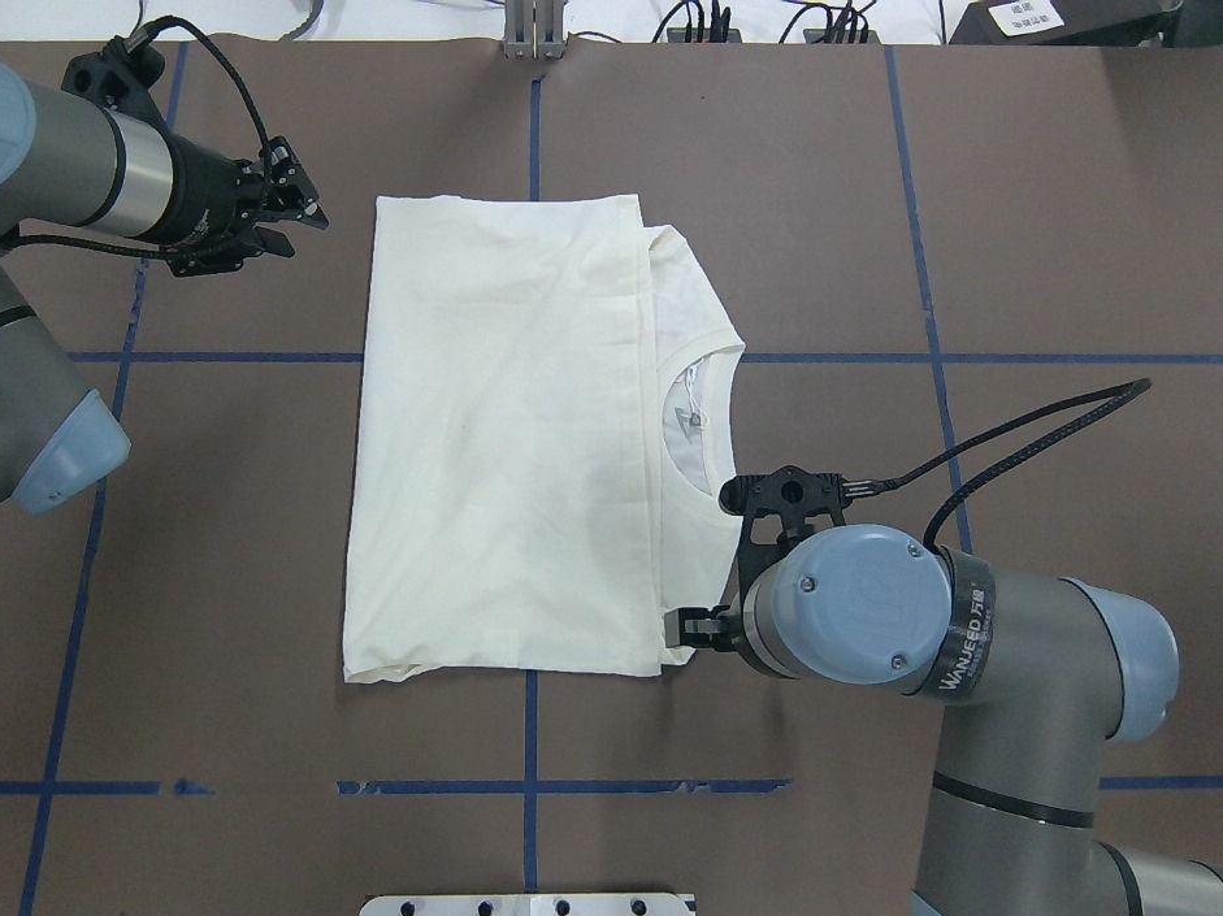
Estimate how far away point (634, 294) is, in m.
0.92
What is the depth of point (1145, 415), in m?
0.89
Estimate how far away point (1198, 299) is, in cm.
93.1
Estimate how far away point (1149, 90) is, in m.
1.03
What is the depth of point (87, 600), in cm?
81.0
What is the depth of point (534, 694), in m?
0.78
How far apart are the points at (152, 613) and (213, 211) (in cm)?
38.0
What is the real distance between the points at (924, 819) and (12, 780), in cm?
76.0
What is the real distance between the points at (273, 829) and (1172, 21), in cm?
138.6
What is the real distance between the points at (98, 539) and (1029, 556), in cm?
84.8
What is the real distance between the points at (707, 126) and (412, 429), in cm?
48.0
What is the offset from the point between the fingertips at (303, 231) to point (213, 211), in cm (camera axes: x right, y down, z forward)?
-1.9, 2.4, -14.8
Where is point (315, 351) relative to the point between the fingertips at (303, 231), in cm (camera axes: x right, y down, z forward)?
-2.6, 8.3, 13.6
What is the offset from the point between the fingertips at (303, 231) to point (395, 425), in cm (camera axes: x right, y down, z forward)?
6.1, 15.8, 9.5
